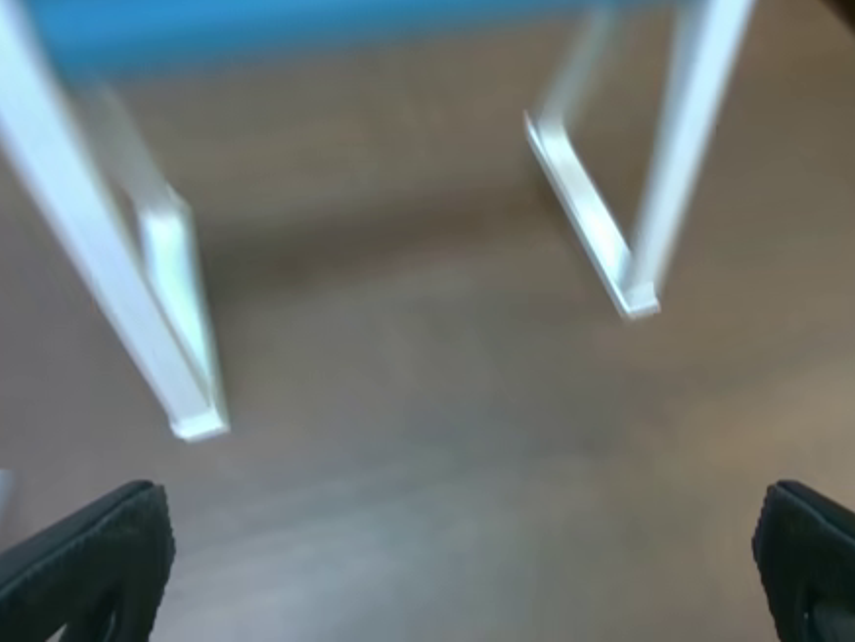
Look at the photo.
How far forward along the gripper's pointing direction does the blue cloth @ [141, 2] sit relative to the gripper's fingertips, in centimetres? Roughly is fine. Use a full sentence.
Along the gripper's pointing direction, the blue cloth @ [141, 2] lies ahead of the fingertips by 15 centimetres.
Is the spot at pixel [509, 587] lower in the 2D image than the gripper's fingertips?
Yes.
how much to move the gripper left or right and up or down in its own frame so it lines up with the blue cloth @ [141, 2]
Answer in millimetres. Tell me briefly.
Go 108 millimetres to the left and 59 millimetres up.
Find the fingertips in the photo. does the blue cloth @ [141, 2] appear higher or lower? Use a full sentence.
The blue cloth @ [141, 2] is higher in the photo.
